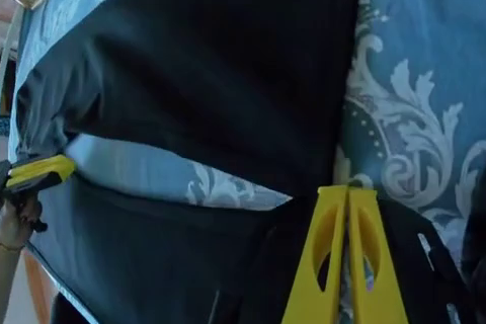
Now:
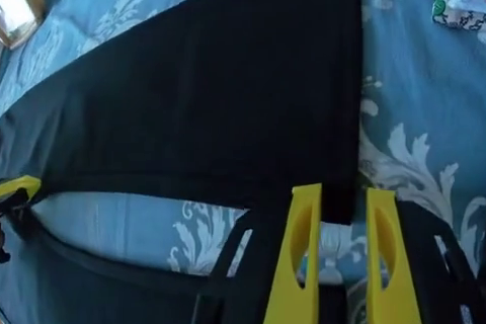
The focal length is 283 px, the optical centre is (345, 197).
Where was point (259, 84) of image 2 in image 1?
[267, 22]
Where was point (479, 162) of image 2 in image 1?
out of view
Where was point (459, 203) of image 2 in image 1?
[461, 145]
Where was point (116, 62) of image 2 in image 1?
[134, 9]
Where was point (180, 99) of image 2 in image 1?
[194, 41]
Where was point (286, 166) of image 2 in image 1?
[291, 102]
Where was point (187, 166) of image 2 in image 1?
[201, 105]
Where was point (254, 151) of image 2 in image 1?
[262, 88]
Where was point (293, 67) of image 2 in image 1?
[300, 3]
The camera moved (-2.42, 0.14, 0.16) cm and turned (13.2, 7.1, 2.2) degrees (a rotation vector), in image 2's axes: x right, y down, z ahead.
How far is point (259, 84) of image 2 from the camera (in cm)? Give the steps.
In image 1: (267, 22)
Lens distortion: too large to triangulate
Estimated depth ≈ 22.0 cm
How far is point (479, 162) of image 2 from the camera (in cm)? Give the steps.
In image 1: out of view, so can't triangulate
Estimated depth ≈ 17.9 cm
